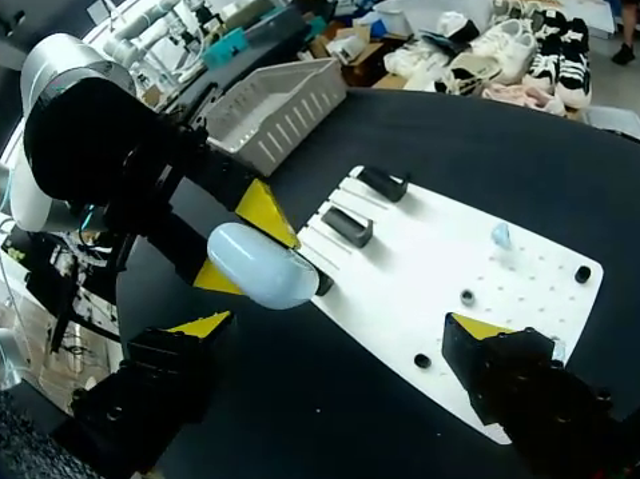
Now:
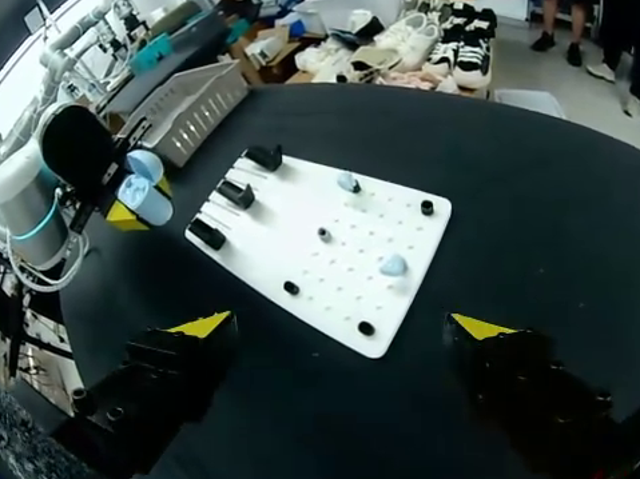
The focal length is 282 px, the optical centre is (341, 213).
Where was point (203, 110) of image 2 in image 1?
[296, 112]
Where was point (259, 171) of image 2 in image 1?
[377, 199]
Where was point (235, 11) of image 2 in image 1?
[310, 9]
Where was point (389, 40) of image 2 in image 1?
[486, 47]
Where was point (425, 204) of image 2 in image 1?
[582, 270]
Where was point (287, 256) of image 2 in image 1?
[418, 319]
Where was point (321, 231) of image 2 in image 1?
[465, 293]
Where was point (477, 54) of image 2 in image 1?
[579, 70]
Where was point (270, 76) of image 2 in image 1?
[352, 77]
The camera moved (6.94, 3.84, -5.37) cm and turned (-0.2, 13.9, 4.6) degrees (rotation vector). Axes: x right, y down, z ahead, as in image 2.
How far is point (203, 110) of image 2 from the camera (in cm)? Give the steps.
Match in image 1: (296, 112)
Lens distortion: too large to triangulate
Estimated depth ≈ 45.9 cm
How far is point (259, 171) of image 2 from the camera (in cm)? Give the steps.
Match in image 1: (377, 199)
Lens distortion: small
Corrected for the turn = (377, 199) rotated by (0.2, -13.9, -4.6) degrees = (307, 198)
Parallax in x = 307 − 259 = 48 px
Pixels from centre = 307 − 341 = -34 px
Depth = (focal length × move right − pixels from centre × move ahead) / parallax = (282 × 6.94 − (-34) × (-5.37)) / 48 = (1957.08 − 182.58) / 48 = 1774.5 / 48 = 37.0 cm
